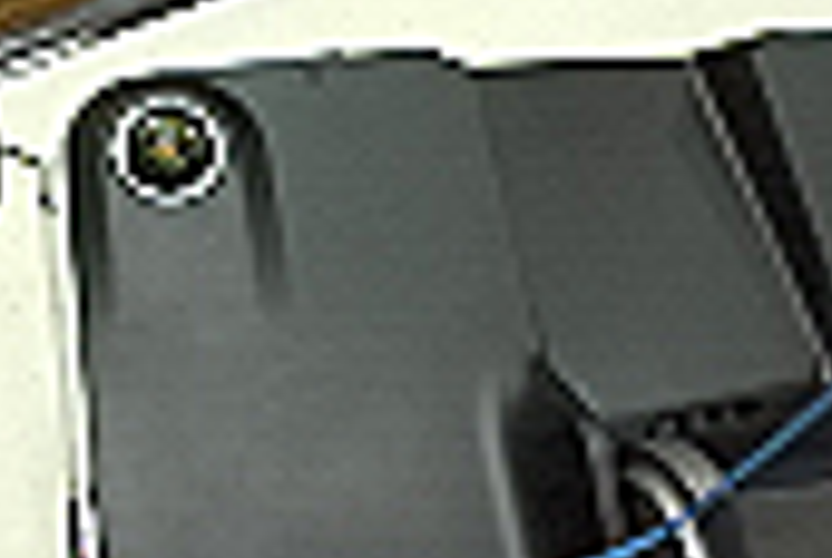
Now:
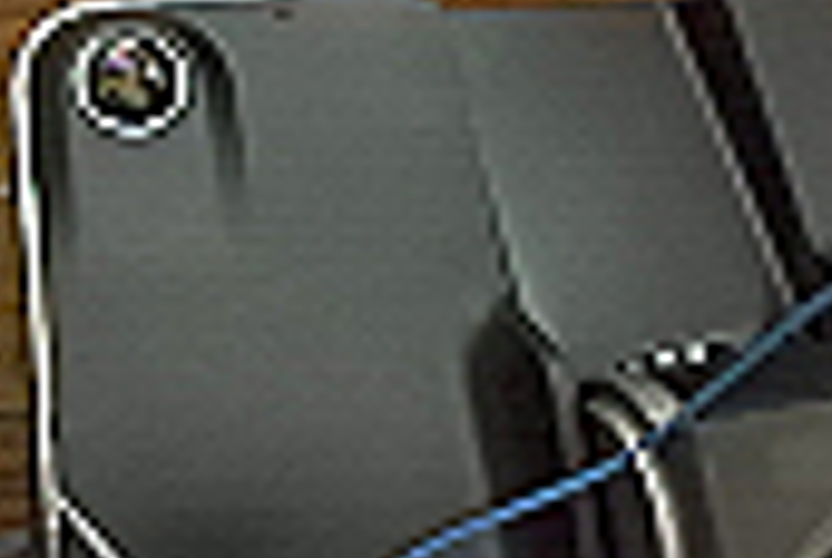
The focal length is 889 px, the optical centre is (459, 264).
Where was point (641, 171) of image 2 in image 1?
[669, 228]
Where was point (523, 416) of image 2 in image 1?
[559, 475]
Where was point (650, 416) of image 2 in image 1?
[690, 484]
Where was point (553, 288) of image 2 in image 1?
[583, 346]
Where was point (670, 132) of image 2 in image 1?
[697, 188]
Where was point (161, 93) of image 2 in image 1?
[198, 161]
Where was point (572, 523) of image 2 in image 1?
out of view
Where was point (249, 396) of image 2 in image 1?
[286, 464]
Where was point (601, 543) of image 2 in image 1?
out of view
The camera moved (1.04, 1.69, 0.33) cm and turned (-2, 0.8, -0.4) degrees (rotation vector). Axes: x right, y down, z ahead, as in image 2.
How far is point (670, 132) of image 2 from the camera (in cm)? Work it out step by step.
In image 1: (697, 188)
Lens distortion: small
Corrected for the turn = (697, 188) rotated by (2, -0.8, 0.4) degrees = (685, 159)
Parallax in y = 159 − 132 = 27 px
Pixels from centre = 159 − 264 = -105 px
Depth = (focal length × move down − pixels from centre × move ahead) ÷ parallax = (889 × 1.69 − (-105) × 0.33) ÷ 27 = (1502.41 − (-34.65)) ÷ 27 = 1537.06 ÷ 27 = 56.9 cm
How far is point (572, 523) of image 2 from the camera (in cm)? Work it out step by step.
In image 1: out of view, so can't triangulate
Estimated depth ≈ 39.2 cm
